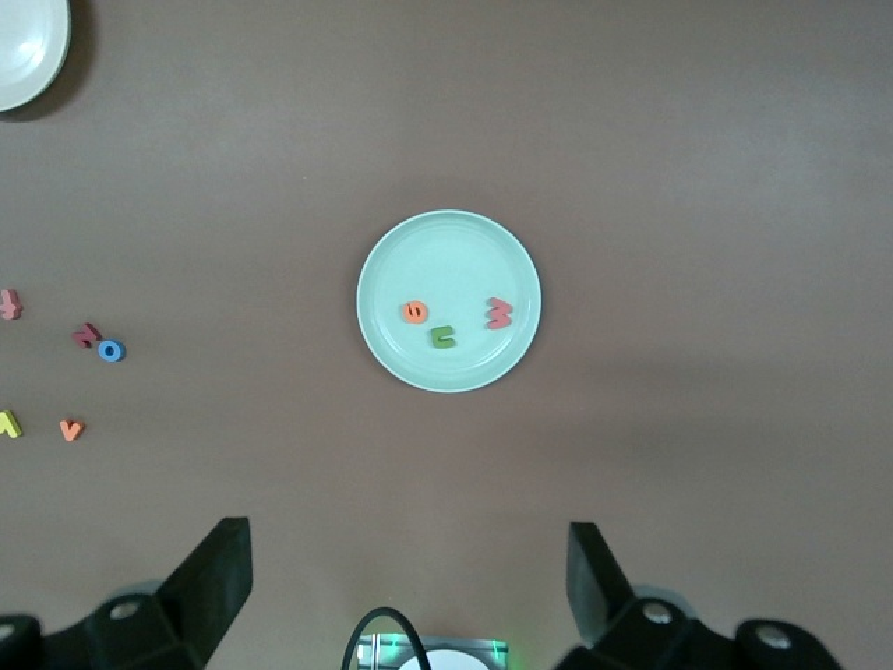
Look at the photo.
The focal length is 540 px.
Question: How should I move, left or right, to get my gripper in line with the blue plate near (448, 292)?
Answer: Right.

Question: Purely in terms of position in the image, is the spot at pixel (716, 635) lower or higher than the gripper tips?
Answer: Lower.

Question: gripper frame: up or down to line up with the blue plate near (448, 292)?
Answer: Up.

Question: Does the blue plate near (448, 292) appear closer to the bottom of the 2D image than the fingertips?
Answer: No.

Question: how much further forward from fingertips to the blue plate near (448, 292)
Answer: About 17.5 in.

